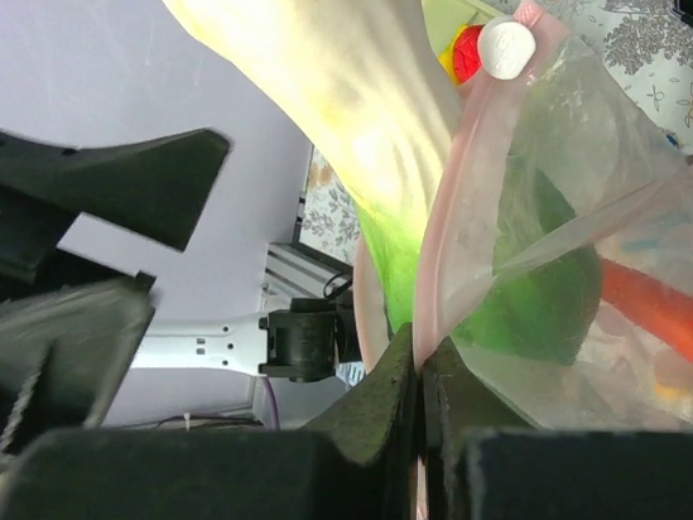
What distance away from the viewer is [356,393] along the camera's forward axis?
0.097 metres

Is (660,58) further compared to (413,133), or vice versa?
(660,58)

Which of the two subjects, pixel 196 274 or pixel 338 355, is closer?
pixel 338 355

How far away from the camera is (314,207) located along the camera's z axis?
811 mm

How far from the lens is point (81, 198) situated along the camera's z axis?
258mm

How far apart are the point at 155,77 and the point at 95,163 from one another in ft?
1.867

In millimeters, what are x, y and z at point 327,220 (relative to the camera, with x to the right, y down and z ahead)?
(-24, -56, 784)

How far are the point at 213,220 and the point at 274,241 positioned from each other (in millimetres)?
109

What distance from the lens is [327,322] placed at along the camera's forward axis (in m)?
0.586

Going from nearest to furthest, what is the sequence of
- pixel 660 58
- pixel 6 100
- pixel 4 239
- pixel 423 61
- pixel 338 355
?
pixel 423 61
pixel 4 239
pixel 660 58
pixel 338 355
pixel 6 100

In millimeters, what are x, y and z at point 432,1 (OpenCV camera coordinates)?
(98, -291, 609)

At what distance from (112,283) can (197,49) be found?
0.685 metres

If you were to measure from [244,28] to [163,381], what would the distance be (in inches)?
31.74

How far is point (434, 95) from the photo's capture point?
0.145 meters

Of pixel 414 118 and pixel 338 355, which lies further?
pixel 338 355

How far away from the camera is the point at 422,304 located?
0.431 feet

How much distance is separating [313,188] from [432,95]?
67.8cm

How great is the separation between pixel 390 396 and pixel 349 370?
62.8 cm

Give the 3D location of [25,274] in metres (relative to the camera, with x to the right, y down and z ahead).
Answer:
(-0.128, 0.006, 0.240)

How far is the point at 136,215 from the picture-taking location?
0.869 feet

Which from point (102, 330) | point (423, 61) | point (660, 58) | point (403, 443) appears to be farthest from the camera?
point (660, 58)

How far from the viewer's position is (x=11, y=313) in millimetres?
184

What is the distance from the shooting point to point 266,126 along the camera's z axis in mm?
868
